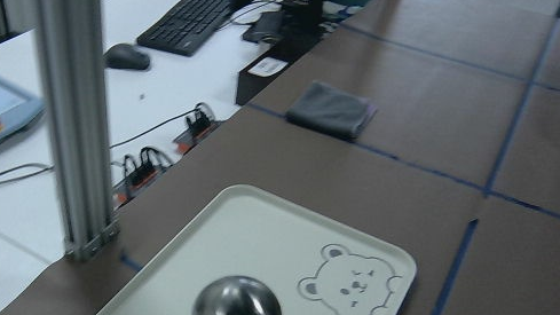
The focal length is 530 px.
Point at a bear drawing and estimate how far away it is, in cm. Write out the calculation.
Location: (354, 284)
Edge pixels: (317, 271), (388, 300)
Size in pixels = sqrt((388 - 317)**2 + (300 - 271)**2) = 77 px
True size ~ 8.5 cm
Distance = focal length * true size / size in pixels = 530 * 8.5 / 77 = 58.5 cm
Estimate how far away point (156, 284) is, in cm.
60.8
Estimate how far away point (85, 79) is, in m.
0.50
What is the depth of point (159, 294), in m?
0.60
